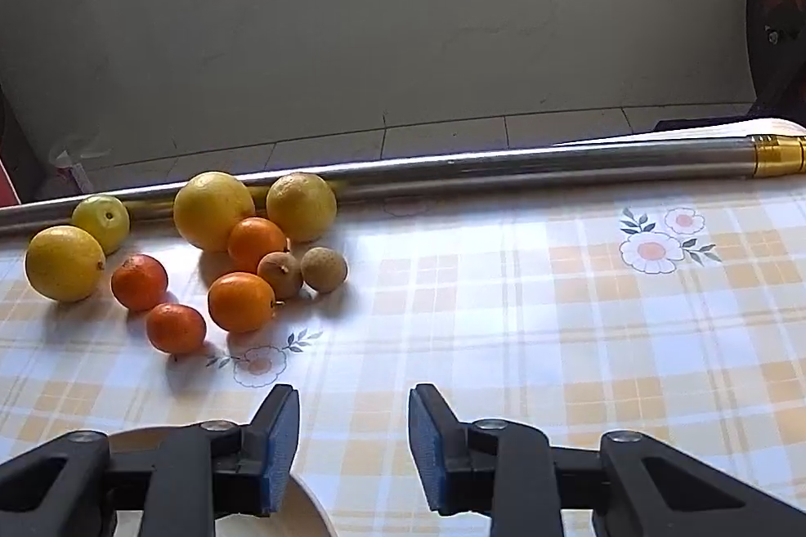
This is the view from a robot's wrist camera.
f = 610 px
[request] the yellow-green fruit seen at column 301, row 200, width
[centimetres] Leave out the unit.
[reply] 4.6
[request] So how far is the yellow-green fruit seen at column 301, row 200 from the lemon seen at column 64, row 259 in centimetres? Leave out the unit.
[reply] 17.3
